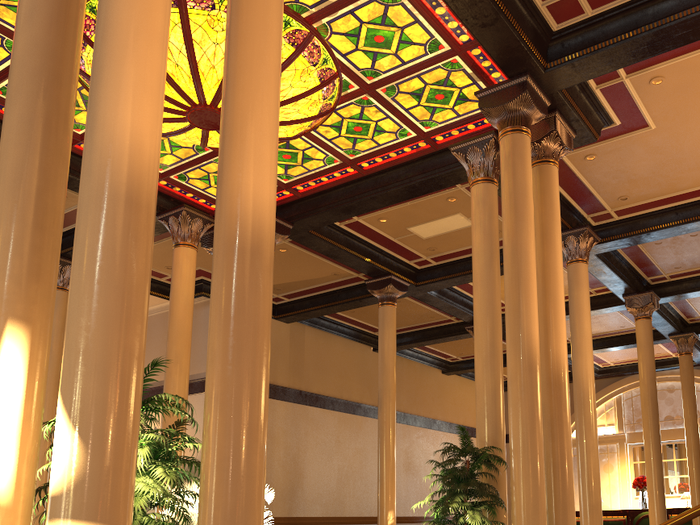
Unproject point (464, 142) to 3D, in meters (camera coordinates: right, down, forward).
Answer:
(1.45, -1.52, 9.25)

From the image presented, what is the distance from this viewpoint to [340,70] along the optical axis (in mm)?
8393

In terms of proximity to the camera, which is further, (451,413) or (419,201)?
(451,413)

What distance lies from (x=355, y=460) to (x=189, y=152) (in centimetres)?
1037

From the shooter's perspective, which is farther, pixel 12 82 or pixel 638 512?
pixel 638 512

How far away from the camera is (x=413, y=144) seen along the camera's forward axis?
9.97 m

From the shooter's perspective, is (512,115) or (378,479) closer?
(512,115)

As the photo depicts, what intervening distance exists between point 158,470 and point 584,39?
20.3 feet

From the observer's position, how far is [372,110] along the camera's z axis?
9.26 m

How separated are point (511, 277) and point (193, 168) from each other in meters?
5.40

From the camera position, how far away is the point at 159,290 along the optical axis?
50.4 feet

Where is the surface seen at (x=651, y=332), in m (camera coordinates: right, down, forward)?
(6.48, 1.45, 14.45)

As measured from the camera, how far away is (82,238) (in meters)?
3.48

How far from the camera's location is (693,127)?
9354 millimetres

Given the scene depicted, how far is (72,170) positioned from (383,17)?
5.13 metres

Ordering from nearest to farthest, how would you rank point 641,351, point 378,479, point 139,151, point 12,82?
point 139,151
point 12,82
point 378,479
point 641,351

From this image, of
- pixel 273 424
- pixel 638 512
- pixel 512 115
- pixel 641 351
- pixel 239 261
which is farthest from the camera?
pixel 638 512

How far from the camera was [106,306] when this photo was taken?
131 inches

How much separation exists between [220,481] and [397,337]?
613 inches

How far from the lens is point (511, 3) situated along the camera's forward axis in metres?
7.27

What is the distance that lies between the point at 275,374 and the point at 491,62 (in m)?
10.0

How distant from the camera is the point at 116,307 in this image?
132 inches

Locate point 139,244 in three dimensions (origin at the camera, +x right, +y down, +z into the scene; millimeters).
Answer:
(-991, -70, 3519)
